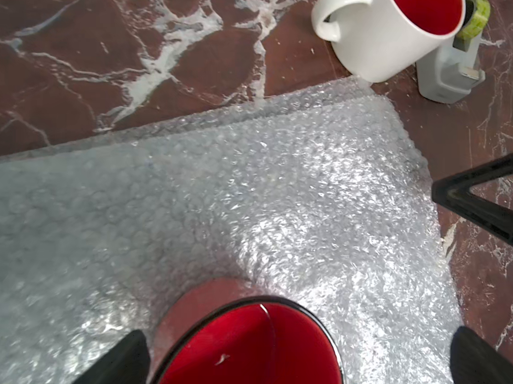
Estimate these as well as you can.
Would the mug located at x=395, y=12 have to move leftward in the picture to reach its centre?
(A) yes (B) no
(A)
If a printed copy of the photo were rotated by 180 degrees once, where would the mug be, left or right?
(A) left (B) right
(A)
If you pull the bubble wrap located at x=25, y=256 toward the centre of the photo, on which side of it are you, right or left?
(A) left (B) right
(B)
